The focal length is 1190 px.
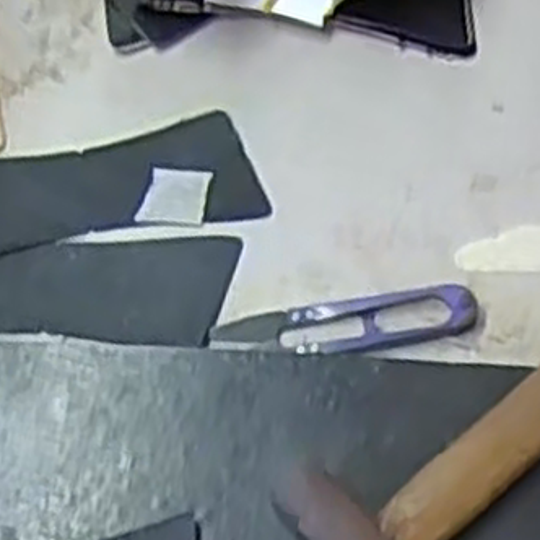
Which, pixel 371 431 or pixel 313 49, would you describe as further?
pixel 313 49

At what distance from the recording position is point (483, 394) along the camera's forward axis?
0.405 m

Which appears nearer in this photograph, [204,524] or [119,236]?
[204,524]

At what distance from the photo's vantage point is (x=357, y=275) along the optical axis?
455mm

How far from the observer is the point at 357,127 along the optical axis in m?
0.484

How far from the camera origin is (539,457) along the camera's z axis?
38.0 cm

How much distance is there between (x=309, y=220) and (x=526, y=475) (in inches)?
5.49

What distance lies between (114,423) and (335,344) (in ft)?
0.283

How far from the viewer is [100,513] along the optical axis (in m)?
0.400

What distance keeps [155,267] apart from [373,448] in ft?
0.388

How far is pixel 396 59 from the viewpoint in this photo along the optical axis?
500 millimetres

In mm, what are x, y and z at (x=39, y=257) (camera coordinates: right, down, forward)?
(-89, -4, 468)

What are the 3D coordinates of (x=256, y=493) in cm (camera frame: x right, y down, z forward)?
(-0.5, 7.4, 39.2)

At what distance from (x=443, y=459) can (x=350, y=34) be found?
20.0cm

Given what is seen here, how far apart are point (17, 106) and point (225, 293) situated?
0.123 metres

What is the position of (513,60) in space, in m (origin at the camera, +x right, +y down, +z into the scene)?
(0.100, -0.086, 0.490)

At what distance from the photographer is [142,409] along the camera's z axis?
0.414 metres

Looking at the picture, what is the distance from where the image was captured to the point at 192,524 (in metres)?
0.393

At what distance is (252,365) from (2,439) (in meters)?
0.089

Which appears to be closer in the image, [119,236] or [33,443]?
[33,443]

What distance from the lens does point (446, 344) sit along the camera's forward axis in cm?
43.8
